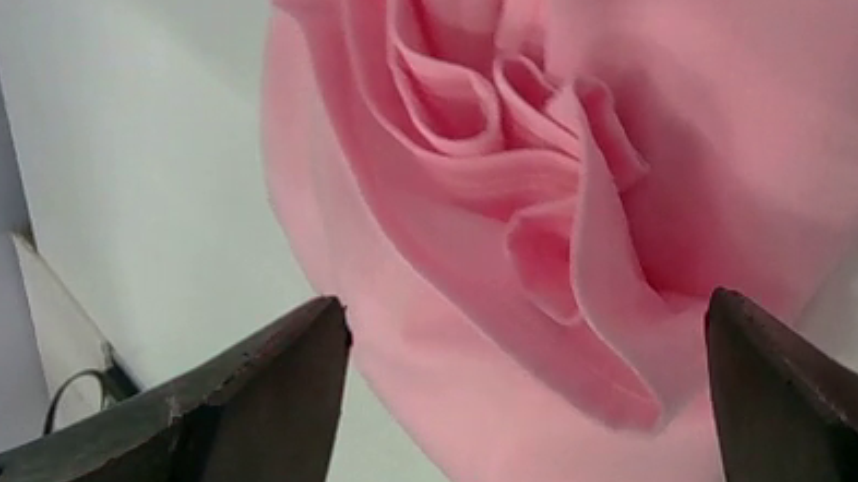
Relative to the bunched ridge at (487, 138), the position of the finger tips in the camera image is lower.
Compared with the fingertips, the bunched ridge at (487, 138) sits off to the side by 1.2cm to the left.
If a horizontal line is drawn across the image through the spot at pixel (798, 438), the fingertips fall above it.
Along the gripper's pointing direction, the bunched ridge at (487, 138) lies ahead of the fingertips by 7.4cm.
